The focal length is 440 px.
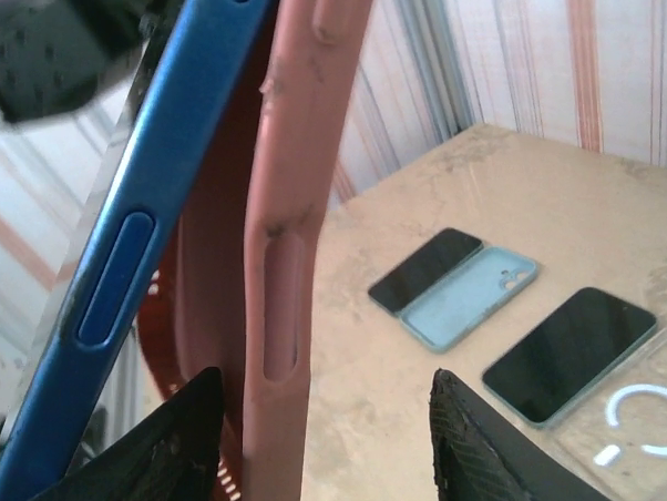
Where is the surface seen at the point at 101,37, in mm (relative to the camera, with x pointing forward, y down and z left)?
(212, -107, 116)

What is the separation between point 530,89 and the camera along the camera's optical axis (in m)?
0.652

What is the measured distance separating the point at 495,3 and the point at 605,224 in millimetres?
355

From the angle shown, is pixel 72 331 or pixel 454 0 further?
pixel 454 0

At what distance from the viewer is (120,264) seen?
0.074 m

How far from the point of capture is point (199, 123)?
7.1 centimetres

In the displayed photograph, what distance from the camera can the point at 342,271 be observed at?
2.051 feet

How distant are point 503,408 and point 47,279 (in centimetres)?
71.8

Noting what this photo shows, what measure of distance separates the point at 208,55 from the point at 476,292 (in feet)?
1.512

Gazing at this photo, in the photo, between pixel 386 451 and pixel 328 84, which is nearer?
pixel 328 84

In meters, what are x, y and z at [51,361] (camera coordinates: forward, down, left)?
(0.074, 0.019, 0.049)

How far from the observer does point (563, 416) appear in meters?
0.350

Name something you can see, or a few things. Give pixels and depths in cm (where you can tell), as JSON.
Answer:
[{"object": "teal case", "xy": [471, 296], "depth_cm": 48.4}, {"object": "clear case", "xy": [637, 418]}, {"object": "black phone", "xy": [427, 271], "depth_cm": 54.1}]

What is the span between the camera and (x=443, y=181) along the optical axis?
2.307ft

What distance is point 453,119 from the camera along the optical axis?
842mm

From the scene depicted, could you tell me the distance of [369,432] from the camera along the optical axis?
411mm

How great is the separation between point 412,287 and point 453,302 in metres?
0.056

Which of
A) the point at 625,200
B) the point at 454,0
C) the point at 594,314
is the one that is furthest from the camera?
the point at 454,0
